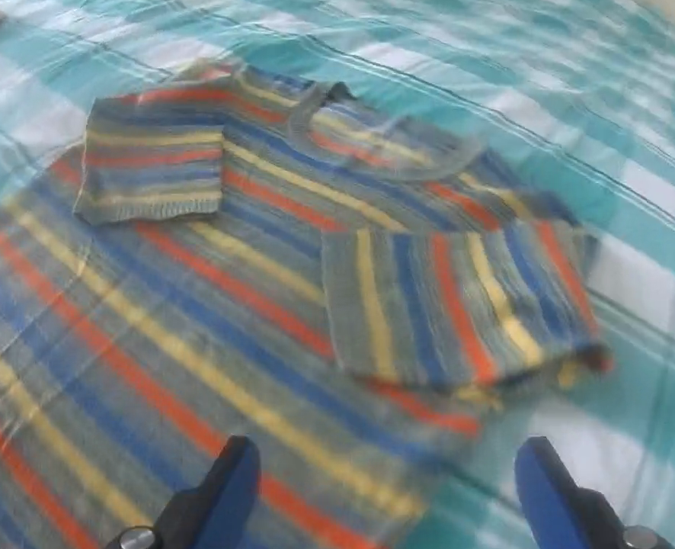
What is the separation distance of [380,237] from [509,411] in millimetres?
136

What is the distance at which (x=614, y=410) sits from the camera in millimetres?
236

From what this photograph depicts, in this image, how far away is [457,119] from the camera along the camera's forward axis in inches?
16.40

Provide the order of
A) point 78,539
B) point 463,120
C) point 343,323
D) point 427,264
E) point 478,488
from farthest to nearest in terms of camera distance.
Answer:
point 463,120, point 427,264, point 343,323, point 478,488, point 78,539

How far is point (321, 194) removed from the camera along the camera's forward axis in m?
0.324

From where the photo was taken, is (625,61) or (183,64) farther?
(625,61)

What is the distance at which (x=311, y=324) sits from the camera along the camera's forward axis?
254mm

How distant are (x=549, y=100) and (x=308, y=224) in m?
0.380

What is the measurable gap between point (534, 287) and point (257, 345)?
0.171m

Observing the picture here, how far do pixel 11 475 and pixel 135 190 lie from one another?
20.0 cm

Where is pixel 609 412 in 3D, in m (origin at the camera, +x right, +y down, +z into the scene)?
(0.161, 0.080, 0.235)

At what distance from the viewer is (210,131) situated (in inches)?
13.96

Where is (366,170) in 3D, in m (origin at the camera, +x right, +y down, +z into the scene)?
(0.021, -0.079, 0.346)

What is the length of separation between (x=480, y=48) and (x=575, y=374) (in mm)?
533

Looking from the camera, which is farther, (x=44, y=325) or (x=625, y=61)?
(x=625, y=61)

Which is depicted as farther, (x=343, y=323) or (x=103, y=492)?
(x=343, y=323)

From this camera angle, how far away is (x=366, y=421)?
0.717 ft

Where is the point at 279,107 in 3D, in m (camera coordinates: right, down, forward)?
(-0.054, -0.150, 0.397)

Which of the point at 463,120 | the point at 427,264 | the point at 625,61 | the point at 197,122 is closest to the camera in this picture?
the point at 427,264

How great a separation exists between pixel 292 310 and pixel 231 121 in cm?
20.1

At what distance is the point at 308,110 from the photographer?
400 millimetres

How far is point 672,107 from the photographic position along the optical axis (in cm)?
65.4

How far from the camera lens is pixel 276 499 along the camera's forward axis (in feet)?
0.617
